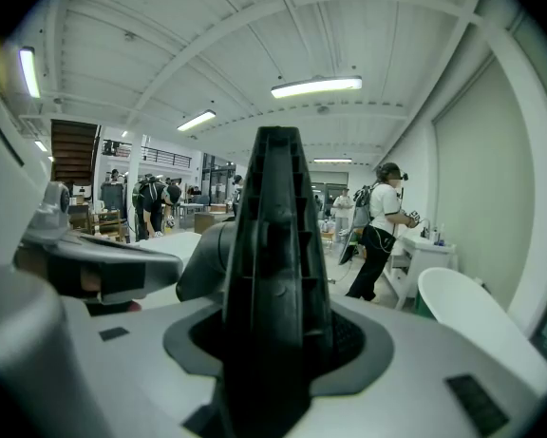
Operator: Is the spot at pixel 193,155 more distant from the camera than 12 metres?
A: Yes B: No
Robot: B
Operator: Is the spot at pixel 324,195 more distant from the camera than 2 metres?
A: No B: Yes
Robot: B
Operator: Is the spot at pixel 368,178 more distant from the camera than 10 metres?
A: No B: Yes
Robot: A
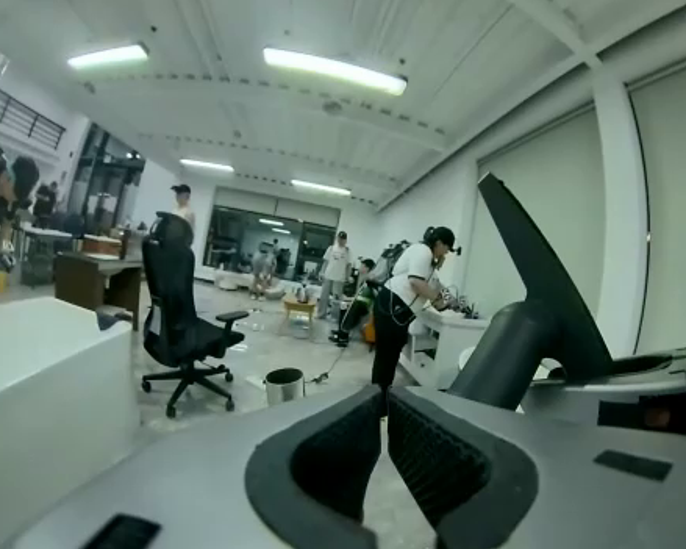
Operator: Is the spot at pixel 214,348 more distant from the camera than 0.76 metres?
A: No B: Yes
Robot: B
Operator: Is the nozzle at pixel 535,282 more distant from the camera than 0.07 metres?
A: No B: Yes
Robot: B
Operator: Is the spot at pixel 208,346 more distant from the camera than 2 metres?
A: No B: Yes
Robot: A
